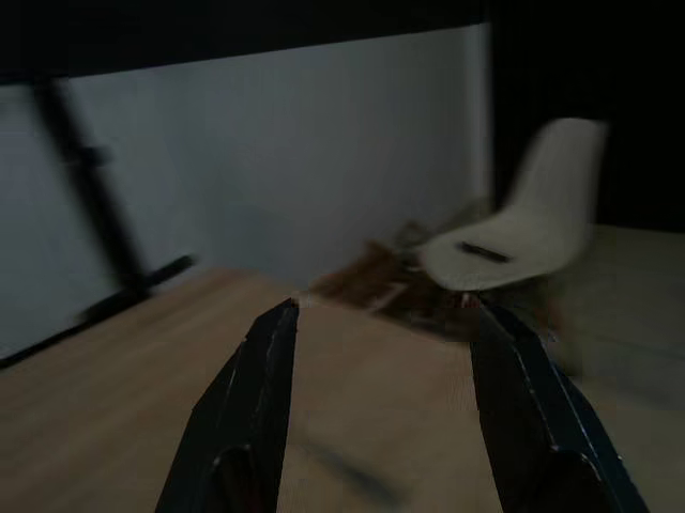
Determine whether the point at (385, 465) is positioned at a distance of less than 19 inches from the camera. yes
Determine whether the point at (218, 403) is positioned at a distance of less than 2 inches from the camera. no
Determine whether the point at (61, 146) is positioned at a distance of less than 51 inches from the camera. yes
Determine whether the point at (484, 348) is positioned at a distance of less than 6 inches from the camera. yes
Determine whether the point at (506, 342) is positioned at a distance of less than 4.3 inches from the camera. yes
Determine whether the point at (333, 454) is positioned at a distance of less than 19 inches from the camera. yes
